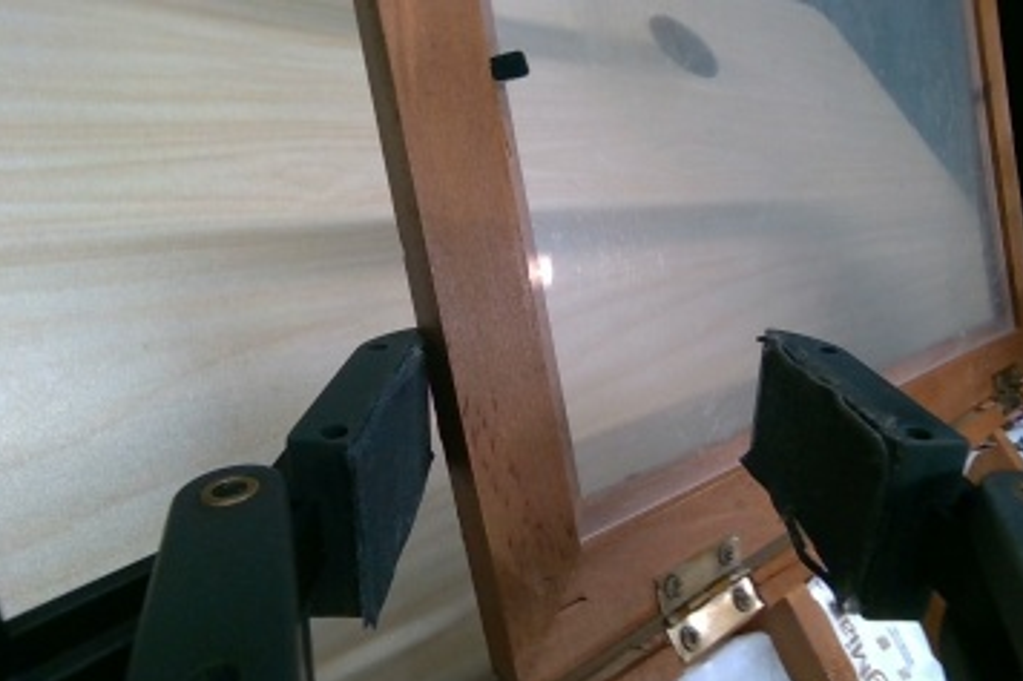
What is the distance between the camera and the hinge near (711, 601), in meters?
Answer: 0.119m
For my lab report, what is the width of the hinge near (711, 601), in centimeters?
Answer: 1.5cm
